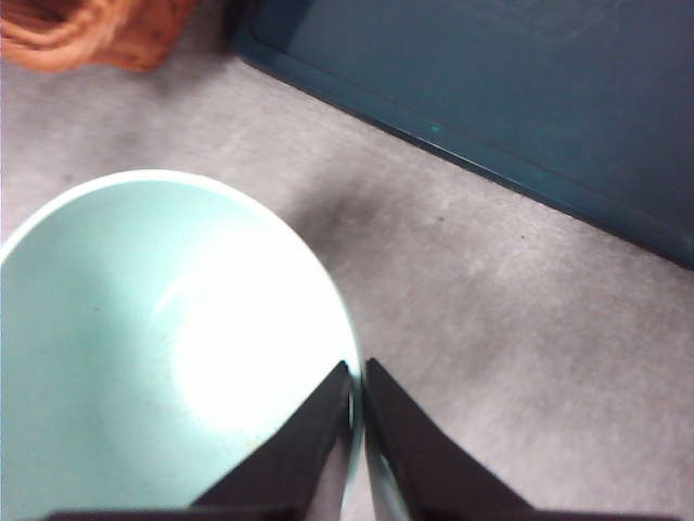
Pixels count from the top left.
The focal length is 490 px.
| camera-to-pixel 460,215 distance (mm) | 212 |
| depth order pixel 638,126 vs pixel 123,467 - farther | pixel 638,126 |
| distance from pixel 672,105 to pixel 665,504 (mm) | 154 |
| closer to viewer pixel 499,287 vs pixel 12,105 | pixel 499,287 |
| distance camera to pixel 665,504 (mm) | 178 |
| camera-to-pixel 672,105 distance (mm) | 198 |
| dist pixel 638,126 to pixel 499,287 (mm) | 86 |
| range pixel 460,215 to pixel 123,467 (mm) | 159 |
